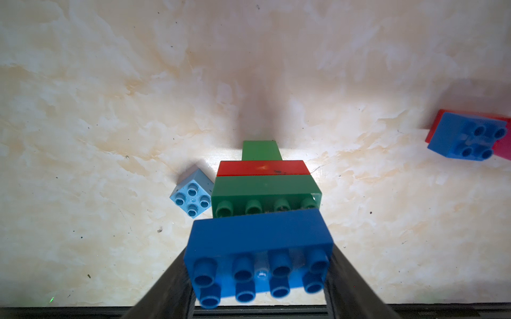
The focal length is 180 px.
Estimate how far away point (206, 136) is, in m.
0.17
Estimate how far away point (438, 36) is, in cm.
14.6
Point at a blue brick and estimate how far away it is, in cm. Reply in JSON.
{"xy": [249, 255], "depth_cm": 7.4}
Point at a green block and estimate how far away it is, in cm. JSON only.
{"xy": [242, 195], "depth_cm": 10.0}
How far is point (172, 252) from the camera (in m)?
0.22
